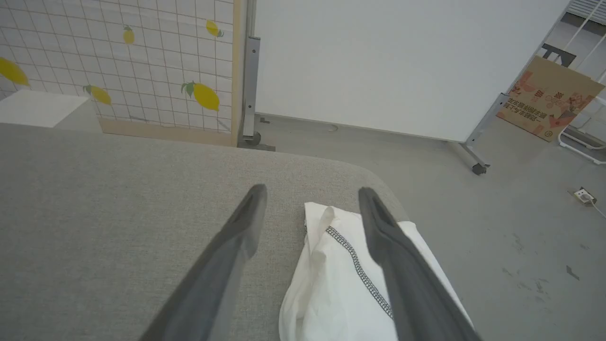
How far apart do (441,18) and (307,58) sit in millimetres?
516

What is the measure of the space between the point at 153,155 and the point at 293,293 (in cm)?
25.6

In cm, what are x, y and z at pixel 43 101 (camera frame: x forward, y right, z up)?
(68.2, -81.0, 21.5)

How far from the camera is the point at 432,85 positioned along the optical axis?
1.03 meters

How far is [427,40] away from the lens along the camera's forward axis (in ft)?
2.94

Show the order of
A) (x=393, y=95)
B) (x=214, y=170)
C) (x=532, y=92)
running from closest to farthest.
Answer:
(x=214, y=170), (x=393, y=95), (x=532, y=92)

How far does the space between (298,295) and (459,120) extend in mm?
1301

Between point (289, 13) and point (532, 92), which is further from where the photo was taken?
point (532, 92)

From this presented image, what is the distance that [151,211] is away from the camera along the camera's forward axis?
241 mm

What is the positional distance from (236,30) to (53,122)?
0.58 metres

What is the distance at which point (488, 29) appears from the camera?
2.903 ft

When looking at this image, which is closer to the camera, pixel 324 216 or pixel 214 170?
pixel 324 216

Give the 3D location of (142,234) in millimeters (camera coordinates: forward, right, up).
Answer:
(220, -153, -62)

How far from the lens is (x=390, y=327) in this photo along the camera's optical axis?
0.644ft

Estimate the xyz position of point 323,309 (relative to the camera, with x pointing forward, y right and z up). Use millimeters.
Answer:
(174, 15, -105)

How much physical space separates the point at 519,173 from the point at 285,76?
4.468 ft

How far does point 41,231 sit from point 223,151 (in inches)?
8.42

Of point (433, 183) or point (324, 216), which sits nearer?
point (324, 216)

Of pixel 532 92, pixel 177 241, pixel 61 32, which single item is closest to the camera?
pixel 177 241

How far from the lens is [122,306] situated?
172mm

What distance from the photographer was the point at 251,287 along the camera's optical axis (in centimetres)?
20.6

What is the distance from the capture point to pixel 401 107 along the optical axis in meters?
1.08

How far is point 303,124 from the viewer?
47.40 inches
